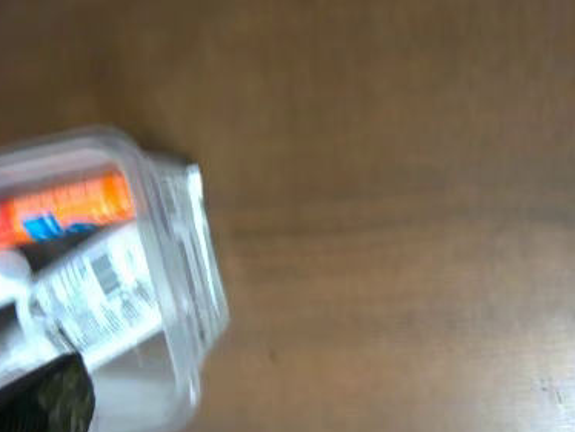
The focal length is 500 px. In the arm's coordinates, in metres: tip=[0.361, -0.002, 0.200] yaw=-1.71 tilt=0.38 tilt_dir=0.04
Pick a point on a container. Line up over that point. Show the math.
Container: pixel (146, 383)
Where the gripper would land: (355, 236)
Offset right in the picture ≈ -0.134 m
Offset up in the picture ≈ -0.098 m
Picture right, in the arm's axes = (cos(yaw), sin(yaw)) = (cos(-1.71), sin(-1.71)) = (-0.139, -0.990)
Picture up, in the arm's axes = (-sin(yaw), cos(yaw)) = (0.990, -0.139)
Move = offset right · picture right + offset up · picture up = -0.134 · (-0.139, -0.990) + (-0.098) · (0.990, -0.139) = (-0.078, 0.146) m
Target = tip + move = (0.361, -0.002) + (-0.078, 0.146) = (0.283, 0.144) m
Length of the move = √((-0.078)² + 0.146²) = 0.166 m
Lined up before the move (within 0.02 m)? 0.166 ≥ 0.02, so no
